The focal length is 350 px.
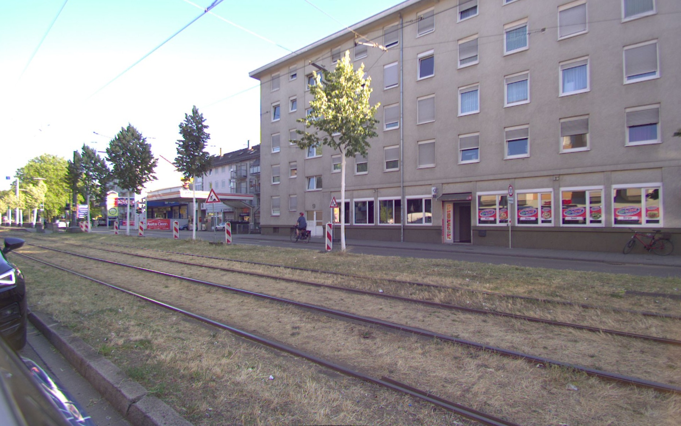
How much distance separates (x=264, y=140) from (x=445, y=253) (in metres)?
20.8

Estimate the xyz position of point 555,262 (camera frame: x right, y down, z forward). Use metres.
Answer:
(8.23, 1.83, 13.25)

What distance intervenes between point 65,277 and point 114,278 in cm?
111

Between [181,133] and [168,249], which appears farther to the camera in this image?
[181,133]

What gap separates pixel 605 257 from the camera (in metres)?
14.0

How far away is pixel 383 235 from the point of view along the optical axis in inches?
934

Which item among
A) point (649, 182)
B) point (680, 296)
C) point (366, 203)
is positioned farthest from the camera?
point (366, 203)

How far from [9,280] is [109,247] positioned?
60.4ft

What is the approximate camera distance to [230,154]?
7281 cm

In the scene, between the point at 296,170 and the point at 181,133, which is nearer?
the point at 181,133

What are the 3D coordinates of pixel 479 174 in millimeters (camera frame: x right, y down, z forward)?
(8007, -2003, 19609)

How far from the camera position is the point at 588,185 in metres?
16.5

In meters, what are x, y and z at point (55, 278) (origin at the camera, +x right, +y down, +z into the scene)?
(-6.48, 1.51, 8.19)

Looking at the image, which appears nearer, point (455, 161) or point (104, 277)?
point (104, 277)

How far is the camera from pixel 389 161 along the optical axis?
23.5 m

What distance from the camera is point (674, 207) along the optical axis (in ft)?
47.8

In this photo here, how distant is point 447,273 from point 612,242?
12.0 meters

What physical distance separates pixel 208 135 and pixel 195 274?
40.1ft

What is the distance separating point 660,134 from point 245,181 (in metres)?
53.7

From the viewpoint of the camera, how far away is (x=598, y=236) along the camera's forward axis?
53.2ft

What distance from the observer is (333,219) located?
26.8 meters

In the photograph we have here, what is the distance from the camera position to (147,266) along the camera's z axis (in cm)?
1112

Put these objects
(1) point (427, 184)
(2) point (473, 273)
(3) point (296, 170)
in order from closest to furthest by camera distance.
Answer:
(2) point (473, 273) → (1) point (427, 184) → (3) point (296, 170)
